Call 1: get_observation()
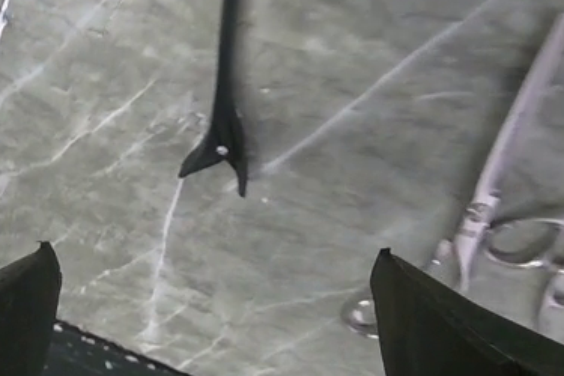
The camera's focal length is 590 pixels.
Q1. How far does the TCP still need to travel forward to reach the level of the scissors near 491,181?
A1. The scissors near 491,181 is 2.2 in ahead.

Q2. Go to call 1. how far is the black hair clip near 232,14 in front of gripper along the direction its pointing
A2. 3.3 in more.

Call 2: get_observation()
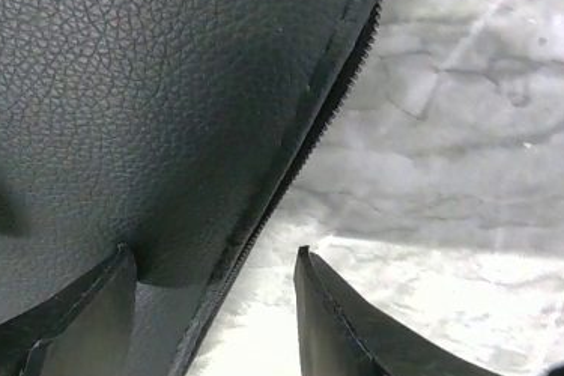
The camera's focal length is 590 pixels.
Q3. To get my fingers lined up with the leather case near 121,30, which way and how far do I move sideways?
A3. Maybe 0.7 in left.

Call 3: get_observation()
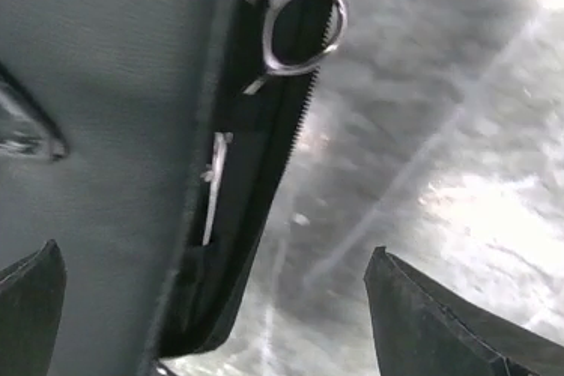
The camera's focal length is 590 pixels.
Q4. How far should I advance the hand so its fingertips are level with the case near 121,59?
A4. Approx. 2.4 in.

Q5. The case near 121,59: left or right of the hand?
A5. From what I can see, left.

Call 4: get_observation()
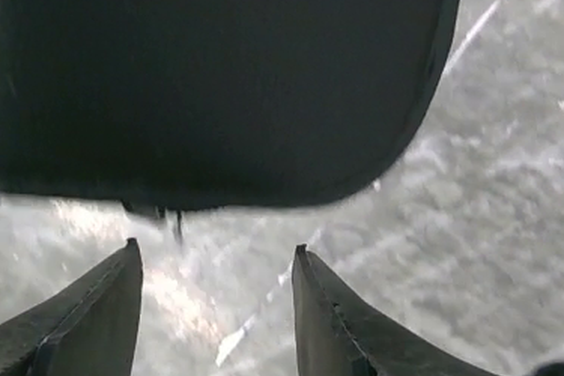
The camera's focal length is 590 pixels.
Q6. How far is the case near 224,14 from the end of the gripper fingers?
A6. roughly 2.7 in

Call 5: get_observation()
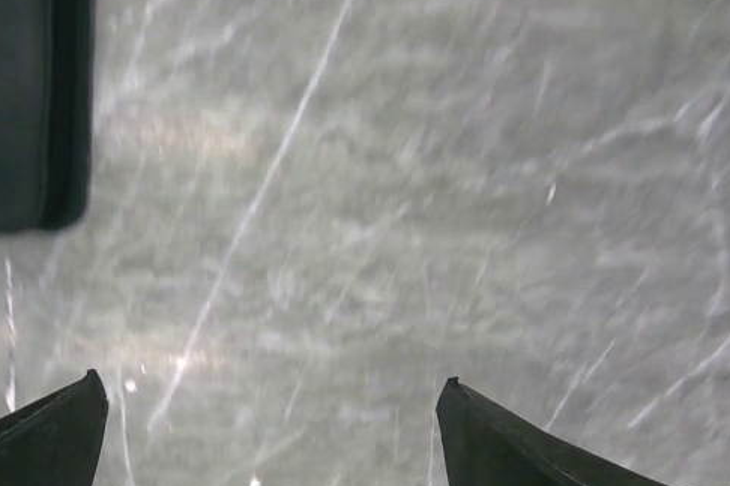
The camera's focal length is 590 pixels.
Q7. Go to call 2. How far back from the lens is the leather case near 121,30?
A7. 4.4 in, roughly.

